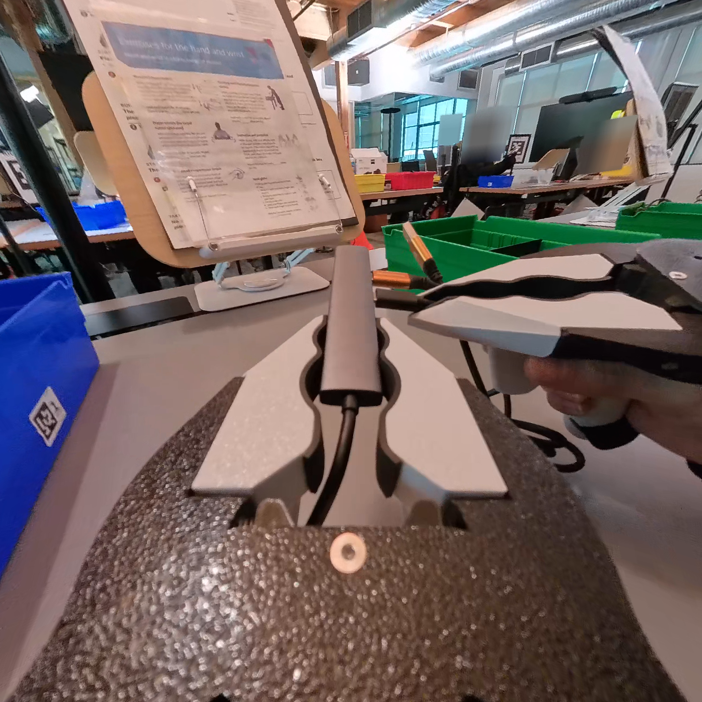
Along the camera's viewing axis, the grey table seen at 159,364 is 33.8 cm out.
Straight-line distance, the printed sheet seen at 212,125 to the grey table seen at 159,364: 32.3 cm.
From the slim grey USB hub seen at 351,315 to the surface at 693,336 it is 12.6 cm.
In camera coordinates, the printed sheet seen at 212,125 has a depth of 39.3 cm.
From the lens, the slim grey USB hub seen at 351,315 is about 12.6 cm away.
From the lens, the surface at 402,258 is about 45.9 cm away.
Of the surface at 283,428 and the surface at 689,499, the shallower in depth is the surface at 283,428.
